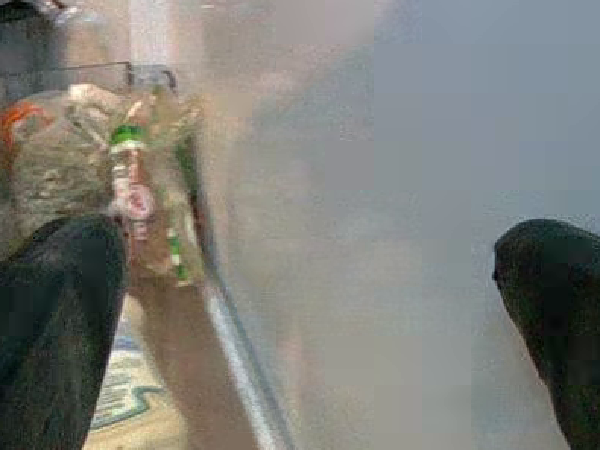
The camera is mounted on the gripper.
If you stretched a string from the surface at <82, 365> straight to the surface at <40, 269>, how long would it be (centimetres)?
1.5 centimetres

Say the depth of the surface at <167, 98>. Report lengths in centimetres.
37.4 centimetres

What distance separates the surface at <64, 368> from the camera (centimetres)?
7.2 centimetres

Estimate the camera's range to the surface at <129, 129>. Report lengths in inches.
14.0 inches

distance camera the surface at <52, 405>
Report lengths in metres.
0.070 metres

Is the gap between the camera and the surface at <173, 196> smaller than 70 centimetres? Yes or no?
yes

